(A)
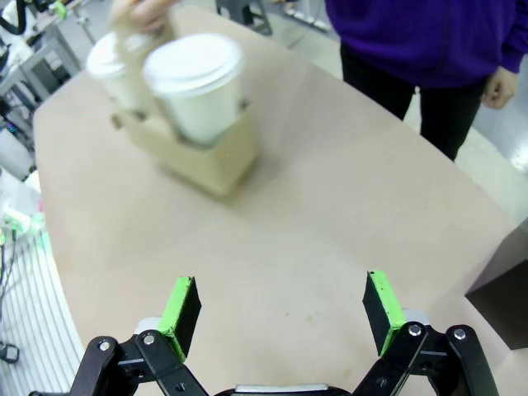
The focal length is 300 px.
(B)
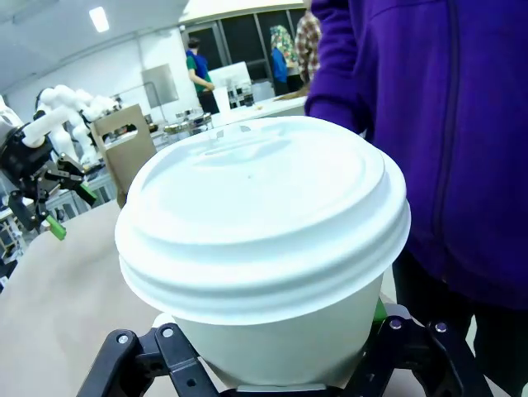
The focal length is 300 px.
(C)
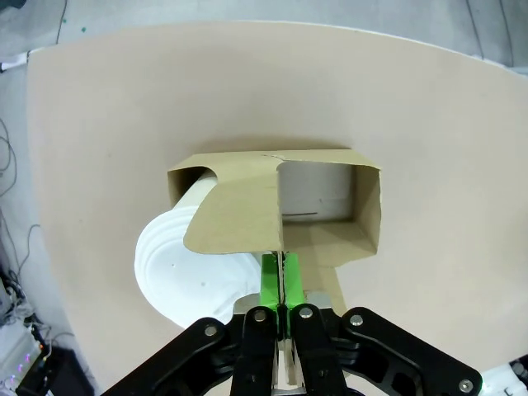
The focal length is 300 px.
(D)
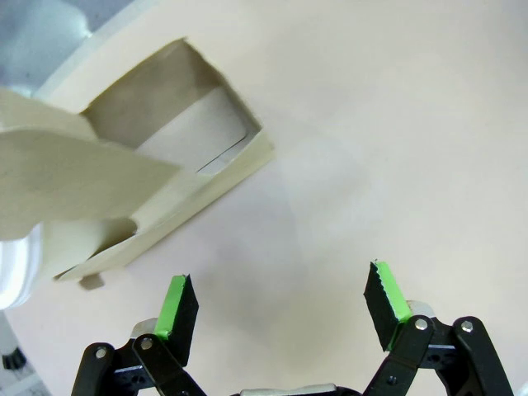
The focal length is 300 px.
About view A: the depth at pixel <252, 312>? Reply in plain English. About 345 millimetres.
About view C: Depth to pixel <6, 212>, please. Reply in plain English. Looks like 1253 millimetres.
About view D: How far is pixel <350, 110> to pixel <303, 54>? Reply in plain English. Around 66 millimetres.
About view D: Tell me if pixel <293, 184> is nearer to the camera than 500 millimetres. yes
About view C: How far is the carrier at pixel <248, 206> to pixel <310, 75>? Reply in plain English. Roughly 189 millimetres in a straight line.
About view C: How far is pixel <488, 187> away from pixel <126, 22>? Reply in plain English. Around 1332 millimetres, point to point.
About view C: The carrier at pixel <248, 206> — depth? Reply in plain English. Around 175 millimetres.
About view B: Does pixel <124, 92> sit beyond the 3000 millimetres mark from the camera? yes
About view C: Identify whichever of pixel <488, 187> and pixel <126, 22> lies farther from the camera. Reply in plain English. The more distant is pixel <126, 22>.
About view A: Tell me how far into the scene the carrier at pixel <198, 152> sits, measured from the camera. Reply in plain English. Close to 332 millimetres.
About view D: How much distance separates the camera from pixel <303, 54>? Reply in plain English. It's about 245 millimetres away.
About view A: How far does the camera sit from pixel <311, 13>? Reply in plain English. Its depth is about 2116 millimetres.
